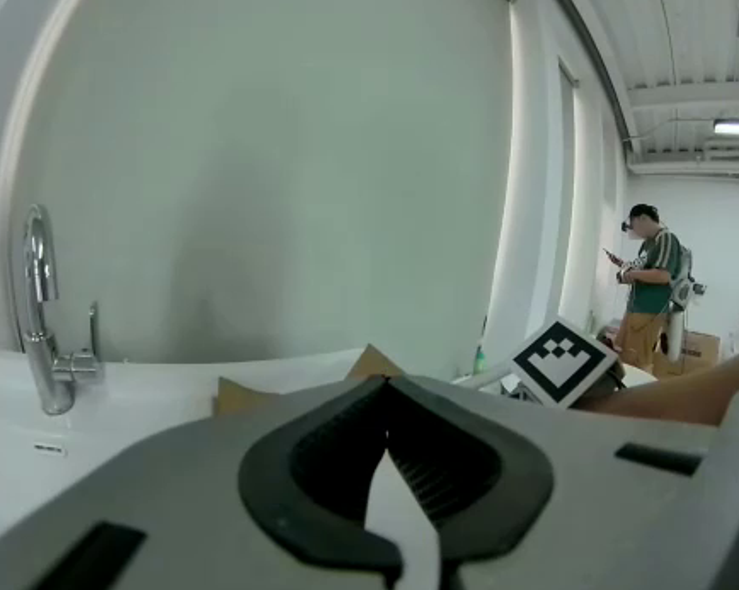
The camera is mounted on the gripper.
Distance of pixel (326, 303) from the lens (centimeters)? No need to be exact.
68 cm.
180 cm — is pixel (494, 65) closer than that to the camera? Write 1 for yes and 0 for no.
1
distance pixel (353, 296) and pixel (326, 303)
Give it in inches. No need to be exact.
3 in.
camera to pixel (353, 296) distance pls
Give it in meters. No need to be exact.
0.73 m.
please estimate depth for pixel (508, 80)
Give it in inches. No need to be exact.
35 in.
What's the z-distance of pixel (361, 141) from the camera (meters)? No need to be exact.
0.62 m.
